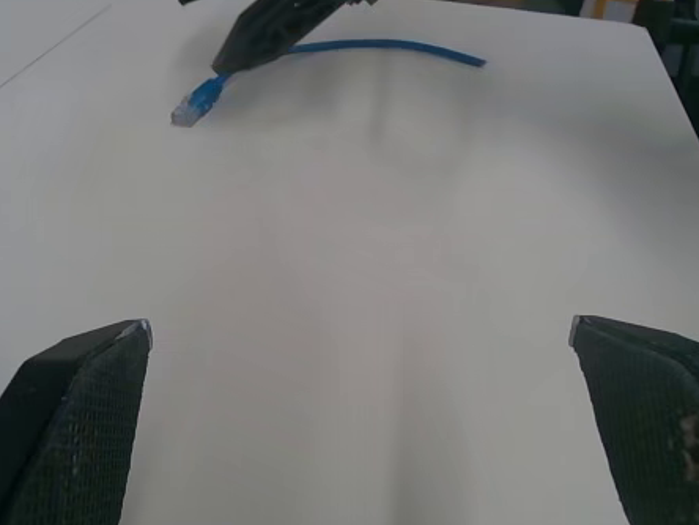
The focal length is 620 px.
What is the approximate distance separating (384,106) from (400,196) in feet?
0.278

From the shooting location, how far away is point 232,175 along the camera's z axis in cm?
29.9

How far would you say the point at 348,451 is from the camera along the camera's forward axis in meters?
0.194

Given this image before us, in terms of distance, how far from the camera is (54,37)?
1.318ft

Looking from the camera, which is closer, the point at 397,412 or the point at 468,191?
the point at 397,412

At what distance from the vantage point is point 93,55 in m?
0.383

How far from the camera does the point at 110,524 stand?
0.079m

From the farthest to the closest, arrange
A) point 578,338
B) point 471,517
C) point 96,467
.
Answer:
point 471,517 > point 578,338 > point 96,467

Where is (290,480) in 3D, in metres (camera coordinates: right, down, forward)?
(-0.018, 0.065, 0.183)

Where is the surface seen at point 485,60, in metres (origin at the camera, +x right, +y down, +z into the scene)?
(0.090, -0.133, 0.419)

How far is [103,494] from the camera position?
0.249 ft

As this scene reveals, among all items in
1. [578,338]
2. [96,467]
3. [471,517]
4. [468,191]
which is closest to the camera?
[96,467]

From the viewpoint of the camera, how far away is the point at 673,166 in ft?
1.144

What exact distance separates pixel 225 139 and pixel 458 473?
8.21 inches

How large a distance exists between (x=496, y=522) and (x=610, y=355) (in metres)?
0.106

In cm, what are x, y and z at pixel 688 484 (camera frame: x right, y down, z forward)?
(4.0, 2.6, 7.3)

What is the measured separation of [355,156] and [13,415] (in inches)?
10.69

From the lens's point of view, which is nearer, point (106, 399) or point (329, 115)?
point (106, 399)

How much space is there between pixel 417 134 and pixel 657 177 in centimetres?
12.9

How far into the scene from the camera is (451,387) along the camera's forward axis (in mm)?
217

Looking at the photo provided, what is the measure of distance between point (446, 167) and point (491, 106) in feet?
0.254

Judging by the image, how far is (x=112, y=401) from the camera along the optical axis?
82 mm

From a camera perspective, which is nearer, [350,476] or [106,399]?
[106,399]
